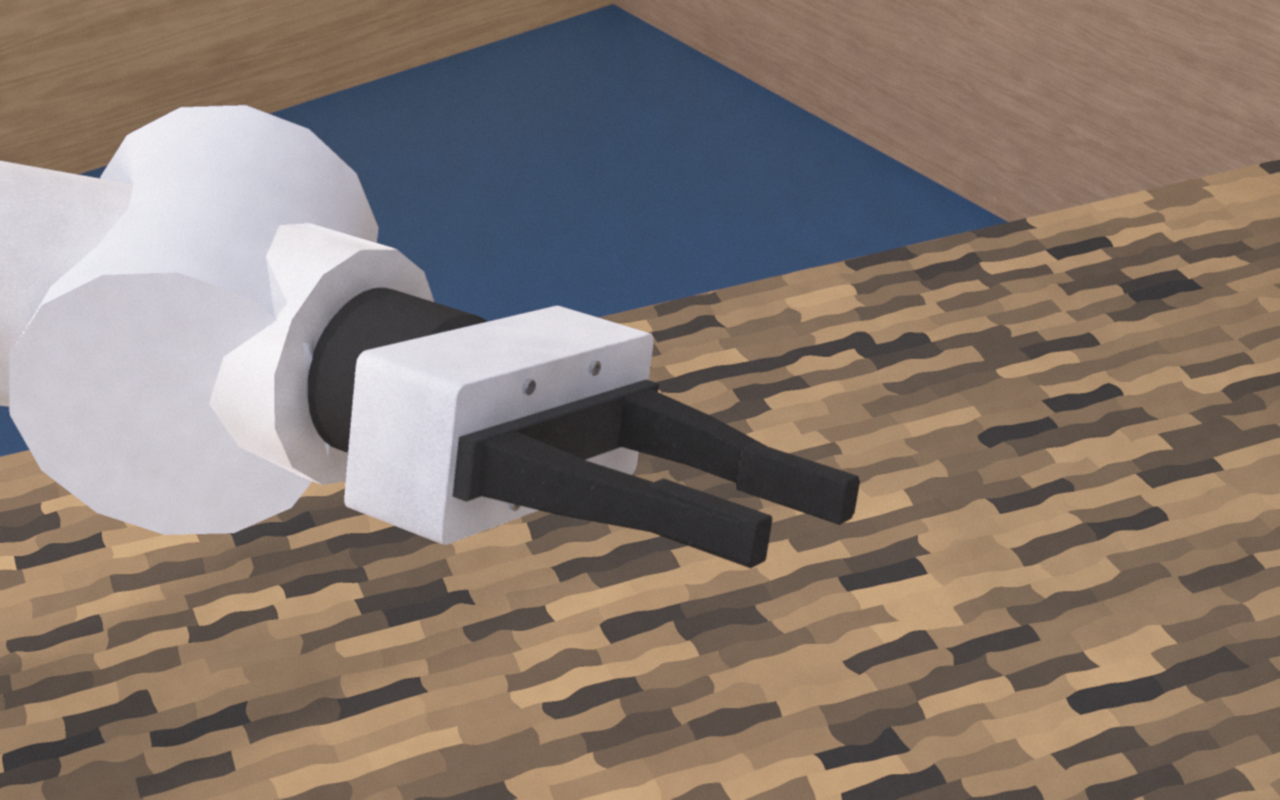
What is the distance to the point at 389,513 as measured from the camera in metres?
0.563

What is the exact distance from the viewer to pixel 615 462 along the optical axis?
24.58 inches

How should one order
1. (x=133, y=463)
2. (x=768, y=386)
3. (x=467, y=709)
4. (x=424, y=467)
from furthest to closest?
(x=768, y=386)
(x=467, y=709)
(x=133, y=463)
(x=424, y=467)

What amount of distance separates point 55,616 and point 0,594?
0.113 feet

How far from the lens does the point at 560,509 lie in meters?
0.541

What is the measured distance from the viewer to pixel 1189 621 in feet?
2.816

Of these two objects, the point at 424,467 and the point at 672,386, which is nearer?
the point at 424,467

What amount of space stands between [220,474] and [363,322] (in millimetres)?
77

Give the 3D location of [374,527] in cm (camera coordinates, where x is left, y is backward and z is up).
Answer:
(12.8, -93.3, -6.2)

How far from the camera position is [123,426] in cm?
62.1

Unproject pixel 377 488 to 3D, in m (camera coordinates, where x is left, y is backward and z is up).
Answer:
(0.077, -0.564, -0.026)

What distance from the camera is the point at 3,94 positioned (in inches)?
118.29

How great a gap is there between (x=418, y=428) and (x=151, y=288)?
0.104 metres

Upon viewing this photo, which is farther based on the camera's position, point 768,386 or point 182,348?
point 768,386

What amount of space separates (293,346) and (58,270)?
79mm

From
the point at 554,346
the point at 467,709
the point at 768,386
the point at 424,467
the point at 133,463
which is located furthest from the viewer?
the point at 768,386

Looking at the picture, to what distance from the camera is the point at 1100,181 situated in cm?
271.7

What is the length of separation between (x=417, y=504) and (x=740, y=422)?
45.3 cm

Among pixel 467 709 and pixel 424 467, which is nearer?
pixel 424 467

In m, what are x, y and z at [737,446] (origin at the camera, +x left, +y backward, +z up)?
(-0.029, -0.582, -0.014)

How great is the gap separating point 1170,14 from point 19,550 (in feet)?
6.363

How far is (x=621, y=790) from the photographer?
0.787 m

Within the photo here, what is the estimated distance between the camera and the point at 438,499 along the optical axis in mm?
552
